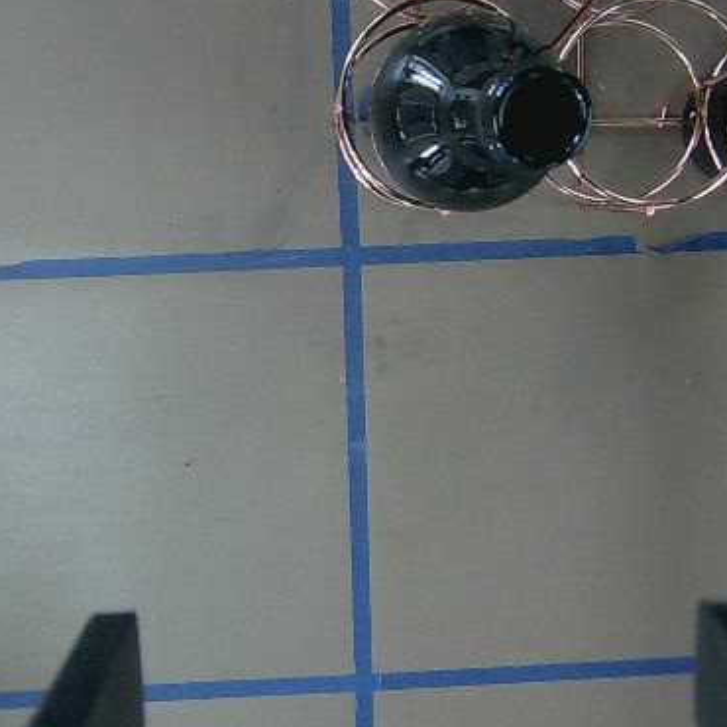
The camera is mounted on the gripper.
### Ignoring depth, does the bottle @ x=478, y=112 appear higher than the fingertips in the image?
yes

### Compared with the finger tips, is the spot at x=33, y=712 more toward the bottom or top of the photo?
bottom

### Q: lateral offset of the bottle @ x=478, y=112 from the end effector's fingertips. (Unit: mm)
24 mm right

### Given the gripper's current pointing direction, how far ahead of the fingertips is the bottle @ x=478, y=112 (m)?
about 0.094 m

